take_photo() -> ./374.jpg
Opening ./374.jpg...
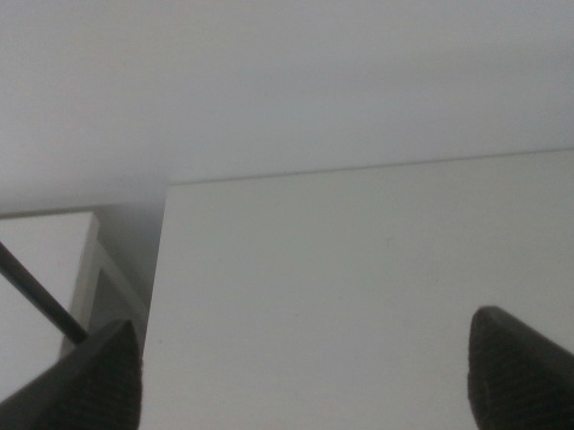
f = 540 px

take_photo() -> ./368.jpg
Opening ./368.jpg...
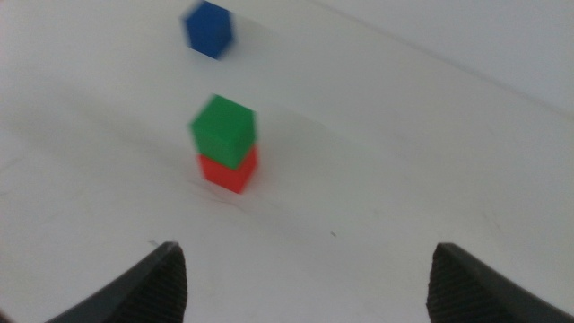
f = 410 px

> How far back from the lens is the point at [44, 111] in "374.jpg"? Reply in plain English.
It's 640 mm away.
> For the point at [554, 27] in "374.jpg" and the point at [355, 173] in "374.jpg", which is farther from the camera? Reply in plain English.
I think the point at [355, 173] in "374.jpg".
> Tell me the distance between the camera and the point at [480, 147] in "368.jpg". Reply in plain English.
Estimated at 556 mm.
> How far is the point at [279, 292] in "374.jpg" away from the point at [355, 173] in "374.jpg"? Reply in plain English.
roughly 201 mm
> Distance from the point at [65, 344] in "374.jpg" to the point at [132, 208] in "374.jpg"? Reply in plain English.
It's about 231 mm.
